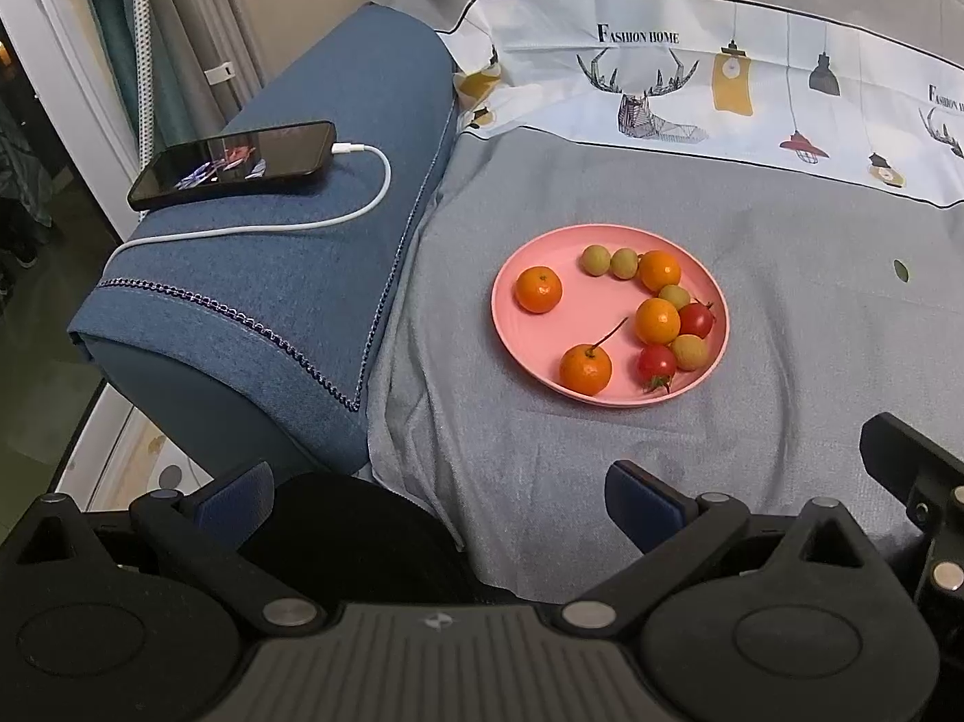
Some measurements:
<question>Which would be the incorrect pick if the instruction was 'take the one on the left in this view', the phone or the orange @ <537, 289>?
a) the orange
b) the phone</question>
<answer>a) the orange</answer>
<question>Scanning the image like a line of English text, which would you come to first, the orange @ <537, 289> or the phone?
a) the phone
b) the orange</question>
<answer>a) the phone</answer>
